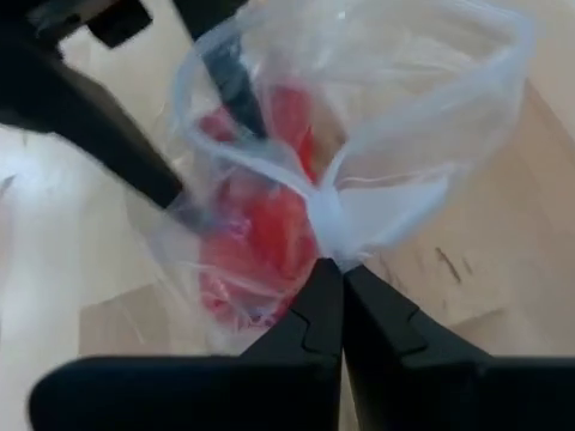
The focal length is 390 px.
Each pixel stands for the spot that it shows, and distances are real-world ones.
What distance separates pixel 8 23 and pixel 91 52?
0.195m

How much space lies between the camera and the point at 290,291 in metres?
0.138

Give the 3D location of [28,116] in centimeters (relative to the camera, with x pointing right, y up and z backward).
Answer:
(-7.7, 2.9, -11.8)

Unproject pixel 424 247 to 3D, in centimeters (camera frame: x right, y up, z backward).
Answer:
(5.3, -1.2, -14.8)

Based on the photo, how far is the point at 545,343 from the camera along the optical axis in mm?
122

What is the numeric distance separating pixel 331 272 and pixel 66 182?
0.195m

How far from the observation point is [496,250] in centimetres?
13.9

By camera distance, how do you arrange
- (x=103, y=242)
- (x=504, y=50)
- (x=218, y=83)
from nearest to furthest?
(x=218, y=83)
(x=504, y=50)
(x=103, y=242)

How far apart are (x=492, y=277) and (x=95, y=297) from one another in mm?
171

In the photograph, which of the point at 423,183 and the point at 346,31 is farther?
the point at 346,31

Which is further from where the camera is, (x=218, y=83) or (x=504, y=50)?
(x=504, y=50)

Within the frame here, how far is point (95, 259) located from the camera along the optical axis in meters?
0.196

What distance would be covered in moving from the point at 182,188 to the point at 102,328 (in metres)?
0.089

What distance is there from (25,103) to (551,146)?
185 millimetres

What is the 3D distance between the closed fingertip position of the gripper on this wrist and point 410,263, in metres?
0.049

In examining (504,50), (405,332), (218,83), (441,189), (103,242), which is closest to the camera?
(405,332)

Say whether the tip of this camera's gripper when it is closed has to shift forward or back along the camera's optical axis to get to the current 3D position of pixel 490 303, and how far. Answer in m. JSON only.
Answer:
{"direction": "forward", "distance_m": 0.023}

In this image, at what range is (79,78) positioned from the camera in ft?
0.412

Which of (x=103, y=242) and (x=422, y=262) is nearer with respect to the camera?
(x=422, y=262)

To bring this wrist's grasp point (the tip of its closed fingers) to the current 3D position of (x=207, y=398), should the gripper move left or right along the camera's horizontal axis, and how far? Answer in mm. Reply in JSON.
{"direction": "left", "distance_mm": 23}

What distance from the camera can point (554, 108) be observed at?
0.514ft

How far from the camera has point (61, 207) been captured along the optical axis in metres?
0.219

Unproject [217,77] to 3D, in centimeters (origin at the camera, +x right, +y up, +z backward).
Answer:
(-2.3, 4.5, -12.8)

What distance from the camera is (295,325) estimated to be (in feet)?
0.221

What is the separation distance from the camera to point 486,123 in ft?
0.532

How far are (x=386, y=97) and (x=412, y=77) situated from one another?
0.016 meters

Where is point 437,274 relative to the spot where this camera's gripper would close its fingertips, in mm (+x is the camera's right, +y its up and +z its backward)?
(40, -4, -33)
